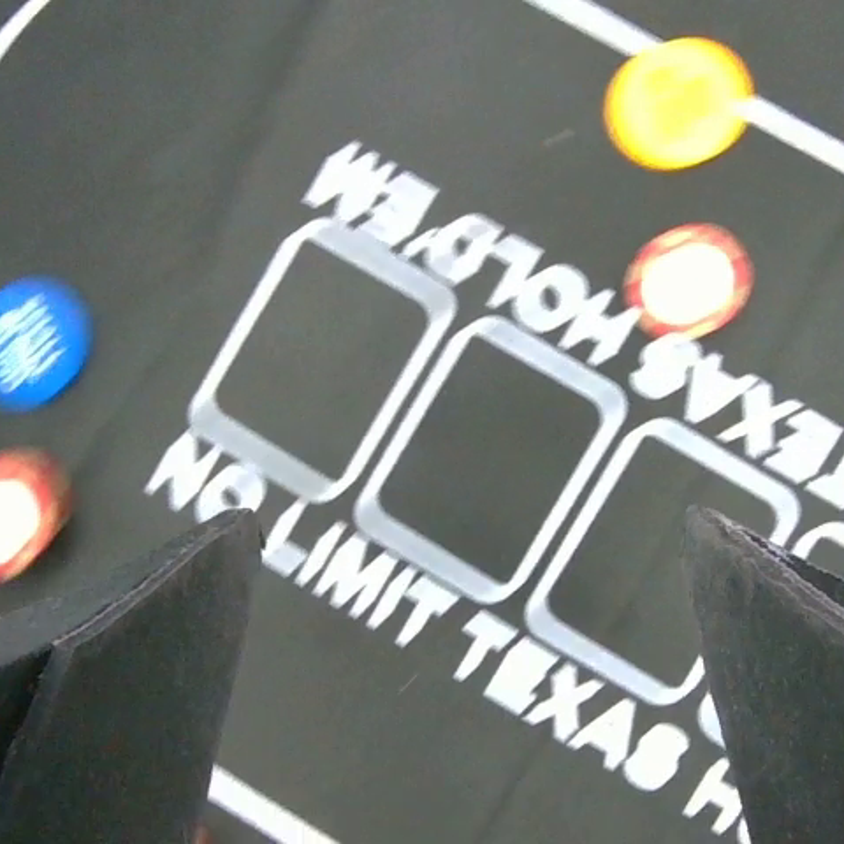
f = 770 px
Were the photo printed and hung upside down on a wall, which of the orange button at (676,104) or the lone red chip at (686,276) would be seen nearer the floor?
the orange button
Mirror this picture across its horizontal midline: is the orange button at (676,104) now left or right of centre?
right
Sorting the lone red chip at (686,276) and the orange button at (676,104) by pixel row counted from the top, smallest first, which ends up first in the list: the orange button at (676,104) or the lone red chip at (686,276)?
the orange button
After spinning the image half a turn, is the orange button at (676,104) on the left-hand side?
yes
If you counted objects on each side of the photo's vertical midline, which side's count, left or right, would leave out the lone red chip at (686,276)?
left
